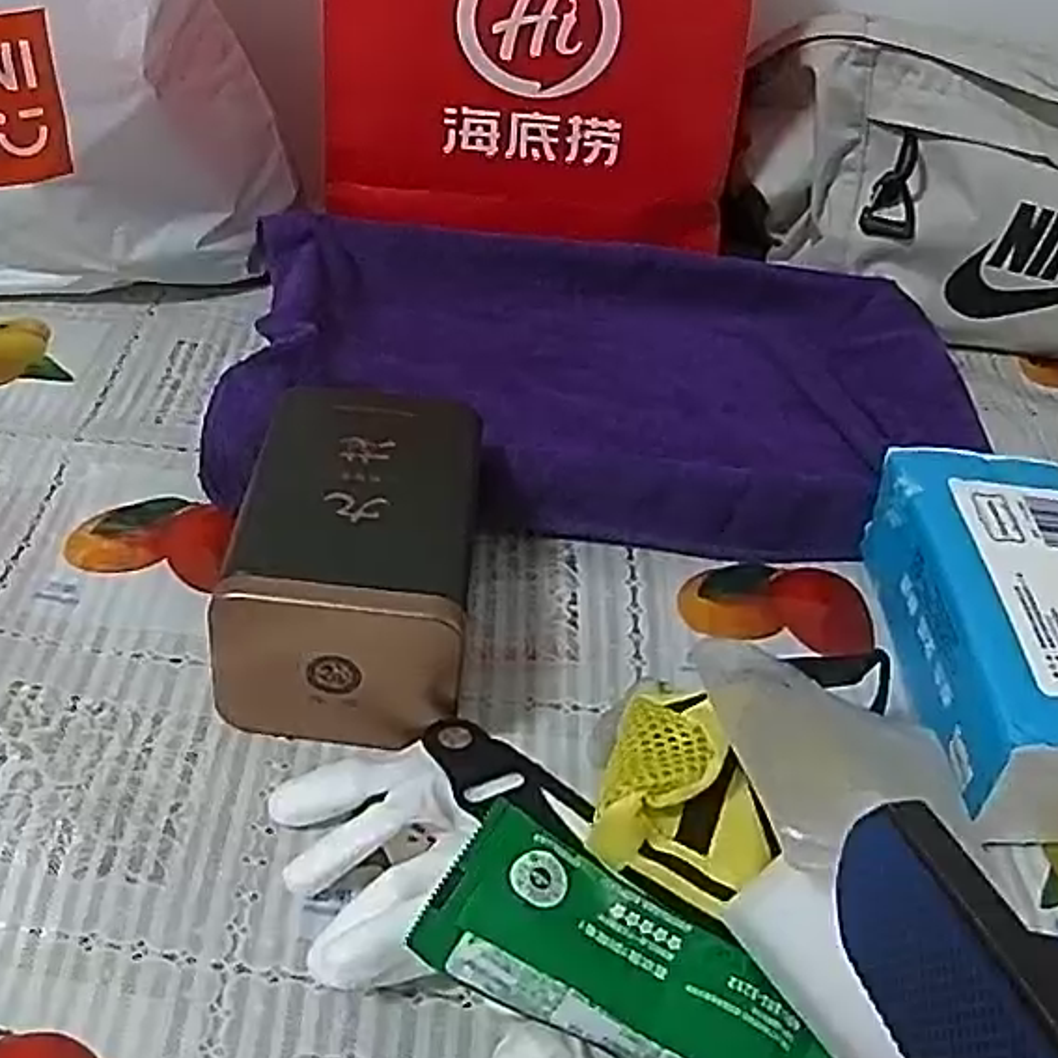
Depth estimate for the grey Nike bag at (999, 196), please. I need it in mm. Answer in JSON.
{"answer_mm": 566}
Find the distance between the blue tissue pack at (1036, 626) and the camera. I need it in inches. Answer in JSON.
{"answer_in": 13.6}
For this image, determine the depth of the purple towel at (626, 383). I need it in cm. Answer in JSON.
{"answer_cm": 55.8}
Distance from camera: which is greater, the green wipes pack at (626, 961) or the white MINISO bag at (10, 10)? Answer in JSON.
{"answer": "white MINISO bag"}
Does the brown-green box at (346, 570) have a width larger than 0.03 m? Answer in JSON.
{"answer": true}
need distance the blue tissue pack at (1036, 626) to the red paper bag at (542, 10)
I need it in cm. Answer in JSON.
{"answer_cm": 38.7}
